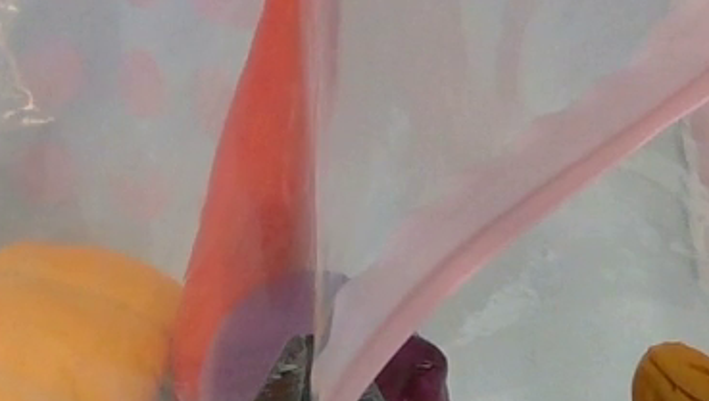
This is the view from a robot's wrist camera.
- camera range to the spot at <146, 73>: 349 millimetres.
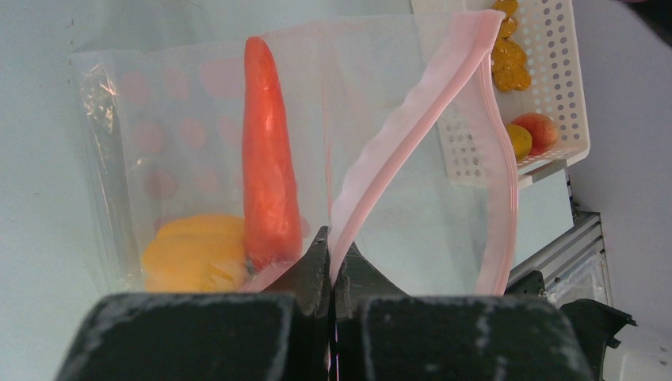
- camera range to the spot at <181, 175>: 305 millimetres.
